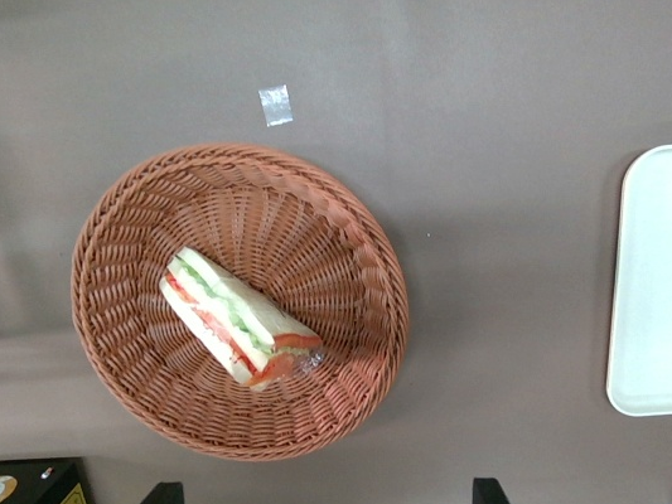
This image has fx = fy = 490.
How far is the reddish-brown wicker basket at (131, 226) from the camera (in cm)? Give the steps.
Actual span: about 29.5 cm
Opposite edges: (72, 303), (407, 303)
Apparent span = 407 - 72 = 335 px
Depth = focal length * actual span / apparent span = 490 * 29.5 / 335 = 43.1 cm
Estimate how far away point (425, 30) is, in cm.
40.4
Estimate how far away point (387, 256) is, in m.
0.406
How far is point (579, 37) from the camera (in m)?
0.402
